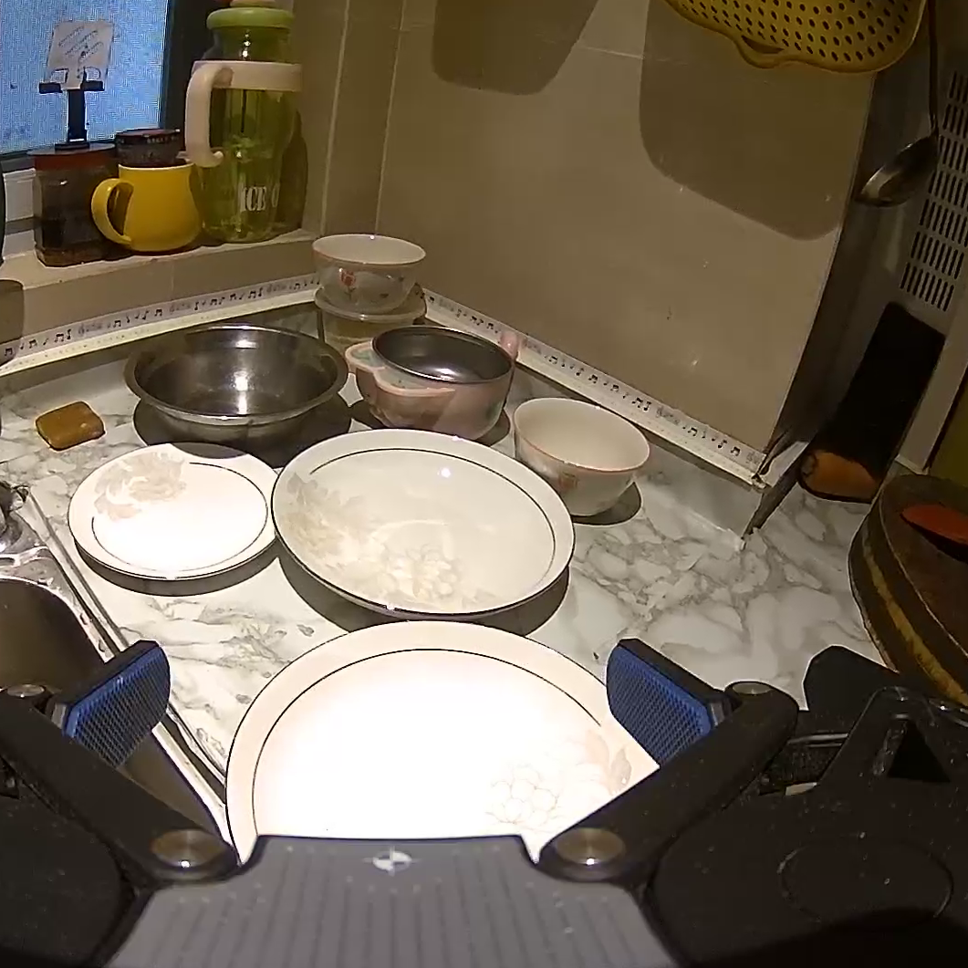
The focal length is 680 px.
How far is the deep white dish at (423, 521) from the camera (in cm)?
45.7
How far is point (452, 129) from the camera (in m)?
0.630
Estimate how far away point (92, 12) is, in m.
0.492
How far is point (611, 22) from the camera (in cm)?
46.3
